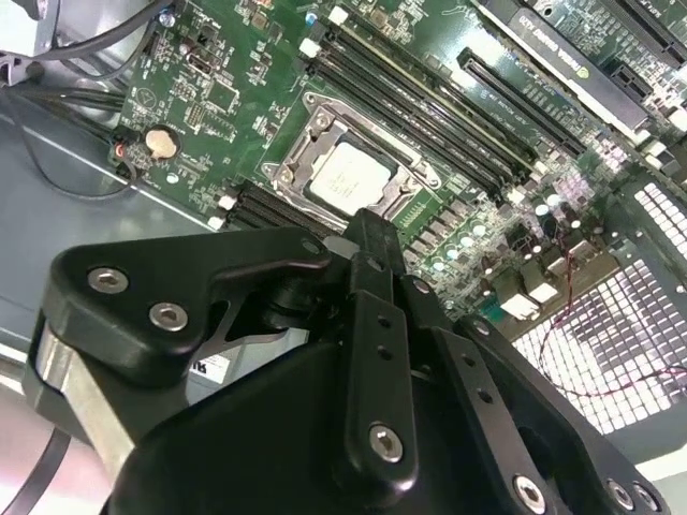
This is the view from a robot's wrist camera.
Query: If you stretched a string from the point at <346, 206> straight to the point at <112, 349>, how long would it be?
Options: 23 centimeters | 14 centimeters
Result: 23 centimeters
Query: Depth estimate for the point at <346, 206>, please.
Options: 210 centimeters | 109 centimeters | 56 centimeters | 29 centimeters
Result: 29 centimeters
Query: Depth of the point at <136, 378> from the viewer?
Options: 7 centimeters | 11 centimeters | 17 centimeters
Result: 7 centimeters
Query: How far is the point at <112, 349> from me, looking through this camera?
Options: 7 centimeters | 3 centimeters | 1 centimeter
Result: 7 centimeters
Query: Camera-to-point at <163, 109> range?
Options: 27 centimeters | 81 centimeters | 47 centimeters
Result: 27 centimeters
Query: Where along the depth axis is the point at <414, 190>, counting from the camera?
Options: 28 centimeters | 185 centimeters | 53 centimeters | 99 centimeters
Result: 28 centimeters
